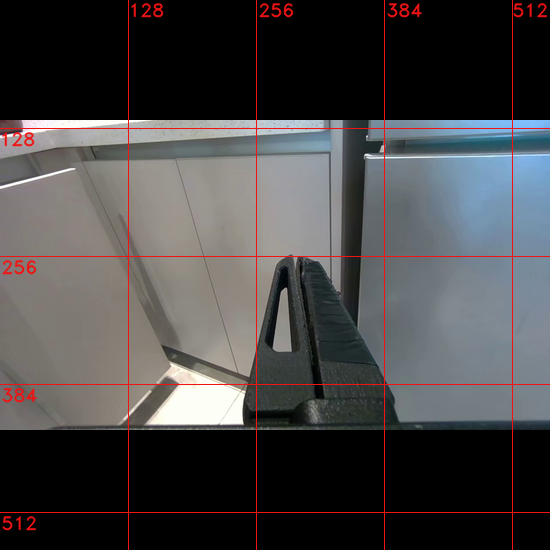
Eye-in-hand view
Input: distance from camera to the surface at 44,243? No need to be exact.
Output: 62 cm.
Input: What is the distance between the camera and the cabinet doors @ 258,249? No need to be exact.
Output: 56 cm.
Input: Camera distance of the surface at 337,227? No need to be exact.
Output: 46 cm.
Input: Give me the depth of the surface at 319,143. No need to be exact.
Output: 40 cm.
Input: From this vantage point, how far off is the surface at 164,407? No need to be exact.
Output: 95 cm.
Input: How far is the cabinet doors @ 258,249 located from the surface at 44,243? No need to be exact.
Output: 49 cm.
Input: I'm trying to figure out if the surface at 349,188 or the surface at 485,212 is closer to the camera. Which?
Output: The surface at 485,212.
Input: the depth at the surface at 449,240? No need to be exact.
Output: 30 cm.
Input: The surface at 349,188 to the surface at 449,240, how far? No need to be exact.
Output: 17 cm.
